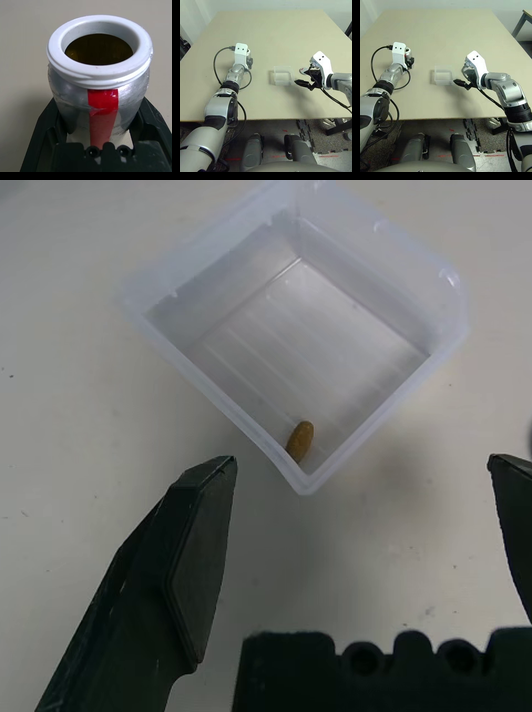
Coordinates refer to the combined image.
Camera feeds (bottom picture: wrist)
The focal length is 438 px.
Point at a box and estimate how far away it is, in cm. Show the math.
Location: (297, 346)
Edge pixels: (218, 218), (397, 404)
Apparent size = √((397 - 218)² + (404 - 218)²) = 258 px
Physical size ≈ 11.2 cm
Depth = focal length · physical size / apparent size = 438 · 11.2 / 258 = 19.0 cm
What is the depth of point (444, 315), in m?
0.21
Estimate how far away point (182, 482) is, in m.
0.10
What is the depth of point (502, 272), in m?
0.23
